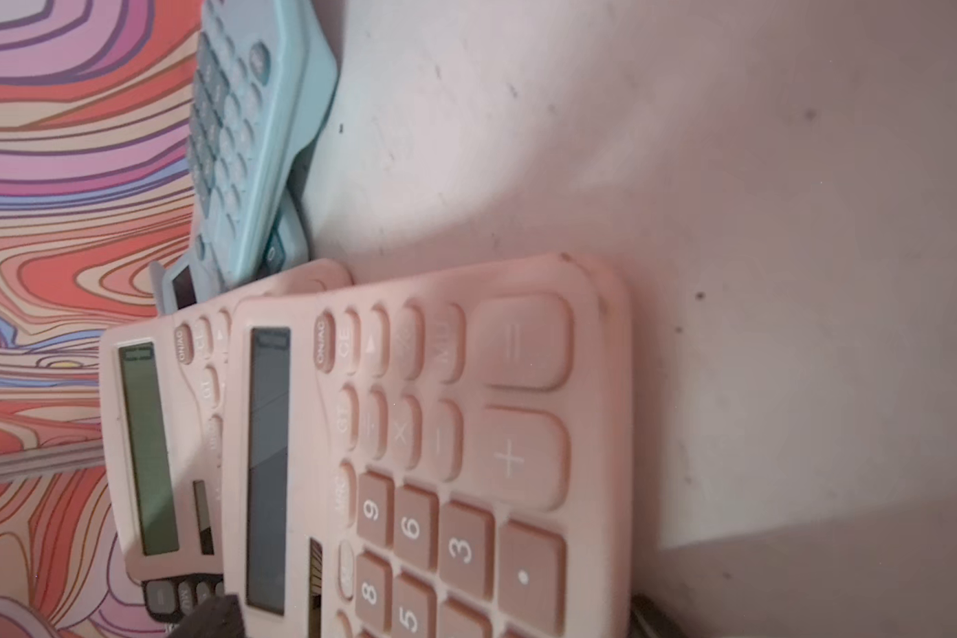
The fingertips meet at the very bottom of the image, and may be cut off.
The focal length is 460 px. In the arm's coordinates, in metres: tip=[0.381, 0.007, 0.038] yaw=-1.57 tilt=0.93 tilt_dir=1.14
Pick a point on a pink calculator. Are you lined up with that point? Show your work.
Pink calculator: at (428, 467)
Spot straight below the gripper: (445, 622)
Error right in the image ~ -0.008 m
Error up in the image ~ 0.029 m
Image right, in the arm's axes = (cos(yaw), sin(yaw)) = (cos(-1.57), sin(-1.57)) = (0.001, -1.000)
Image up, in the arm's axes = (-sin(yaw), cos(yaw)) = (1.000, 0.001)
Move = error right * image right + error up * image up = -0.008 * (0.001, -1.000) + 0.029 * (1.000, 0.001) = (0.029, 0.008) m
Target = tip + move = (0.381, 0.007) + (0.029, 0.008) = (0.410, 0.015) m
Distance to move = sqrt(0.029**2 + 0.008**2) = 0.030 m
Lined up (within 0.02 m)? 0.030 >= 0.02, so no
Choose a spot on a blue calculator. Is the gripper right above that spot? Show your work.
Blue calculator: at (263, 80)
Spot straight below the gripper: (445, 622)
Error right in the image ~ -0.114 m
Error up in the image ~ 0.138 m
Image right, in the arm's axes = (cos(yaw), sin(yaw)) = (cos(-1.57), sin(-1.57)) = (0.001, -1.000)
Image up, in the arm's axes = (-sin(yaw), cos(yaw)) = (1.000, 0.001)
Move = error right * image right + error up * image up = -0.114 * (0.001, -1.000) + 0.138 * (1.000, 0.001) = (0.138, 0.114) m
Target = tip + move = (0.381, 0.007) + (0.138, 0.114) = (0.519, 0.121) m
Distance to move = sqrt(0.138**2 + 0.114**2) = 0.179 m
Lined up (within 0.02 m)? 0.179 >= 0.02, so no
